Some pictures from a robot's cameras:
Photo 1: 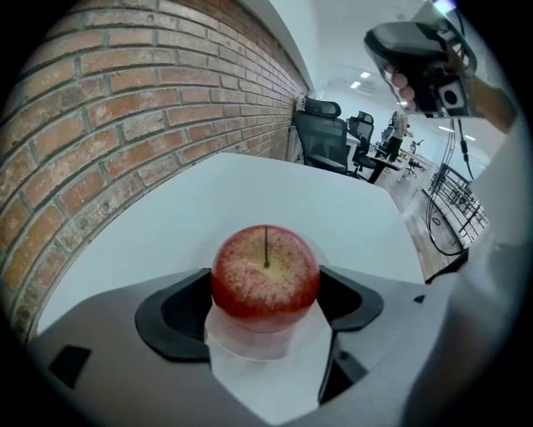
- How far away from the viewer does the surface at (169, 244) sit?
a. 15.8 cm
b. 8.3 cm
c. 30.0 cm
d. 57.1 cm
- a
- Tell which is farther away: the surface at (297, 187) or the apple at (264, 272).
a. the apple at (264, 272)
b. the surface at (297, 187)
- b
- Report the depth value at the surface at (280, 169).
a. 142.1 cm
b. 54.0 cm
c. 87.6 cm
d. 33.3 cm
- d
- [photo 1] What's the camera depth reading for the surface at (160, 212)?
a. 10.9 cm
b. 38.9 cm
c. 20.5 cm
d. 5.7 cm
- c
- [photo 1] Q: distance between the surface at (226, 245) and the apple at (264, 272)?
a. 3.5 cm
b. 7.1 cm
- a
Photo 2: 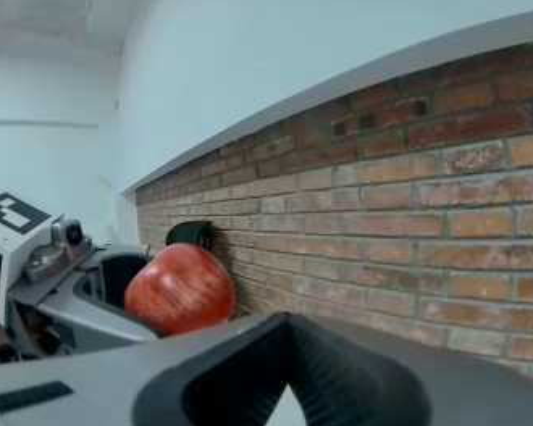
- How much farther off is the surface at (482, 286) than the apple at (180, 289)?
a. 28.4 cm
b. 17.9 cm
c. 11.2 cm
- b
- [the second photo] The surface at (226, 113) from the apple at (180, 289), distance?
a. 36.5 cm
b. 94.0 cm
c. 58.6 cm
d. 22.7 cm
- c
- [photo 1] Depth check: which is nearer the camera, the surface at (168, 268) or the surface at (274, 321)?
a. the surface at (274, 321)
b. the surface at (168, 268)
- a
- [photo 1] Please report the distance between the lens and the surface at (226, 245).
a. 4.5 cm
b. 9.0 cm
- b
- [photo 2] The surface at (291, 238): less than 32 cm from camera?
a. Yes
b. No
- b
